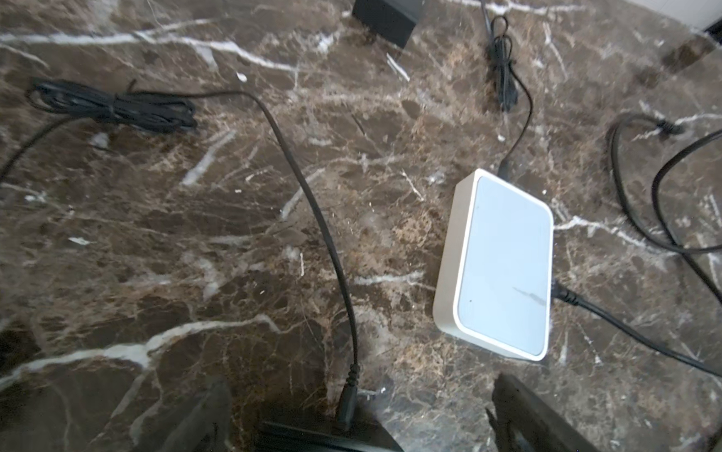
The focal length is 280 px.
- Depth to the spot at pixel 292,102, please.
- approx. 7.4 in
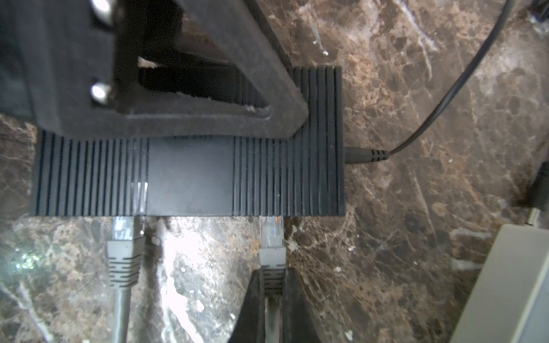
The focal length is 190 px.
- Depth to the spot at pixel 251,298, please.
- approx. 2.8 in
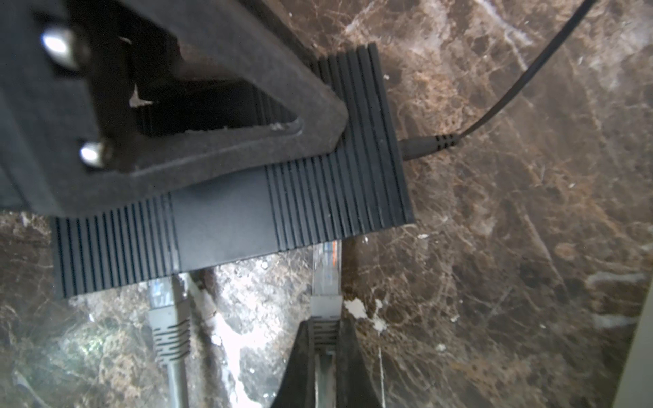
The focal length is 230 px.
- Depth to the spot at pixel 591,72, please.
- approx. 4.2 in
